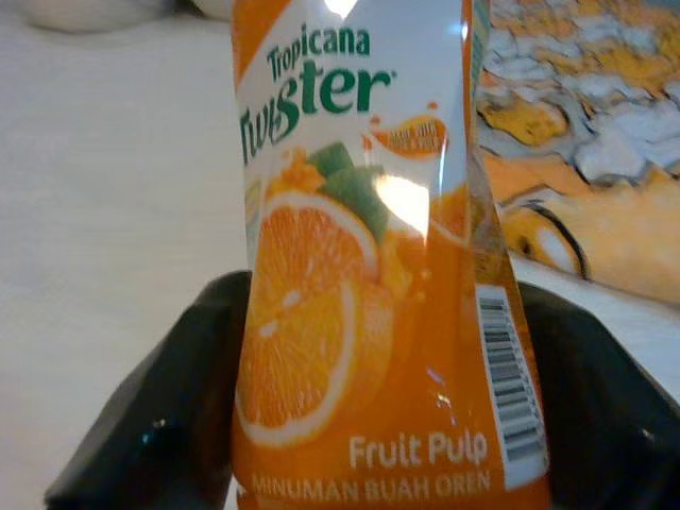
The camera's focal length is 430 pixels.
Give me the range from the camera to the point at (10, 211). 14.4 in
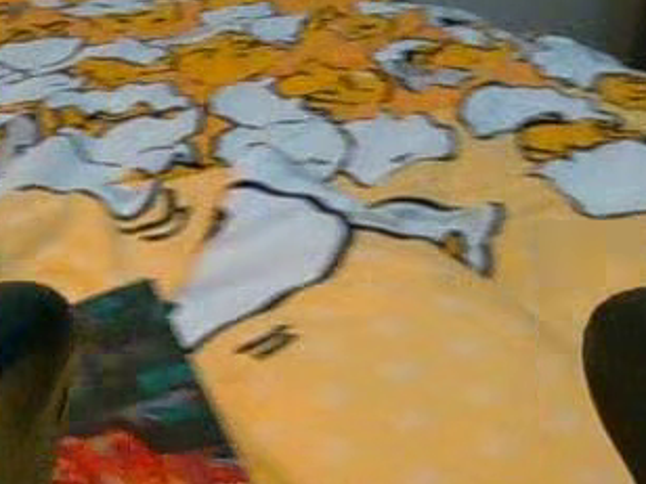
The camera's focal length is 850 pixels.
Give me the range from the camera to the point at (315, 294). 14.3 in
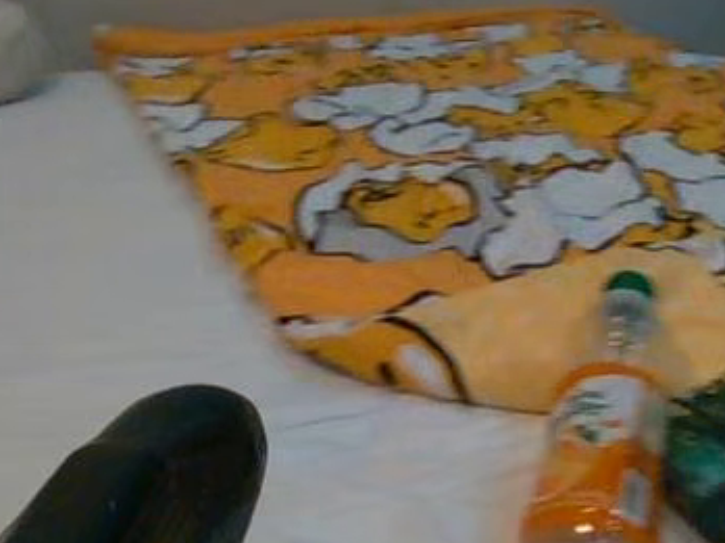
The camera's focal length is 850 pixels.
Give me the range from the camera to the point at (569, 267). 19.4 in
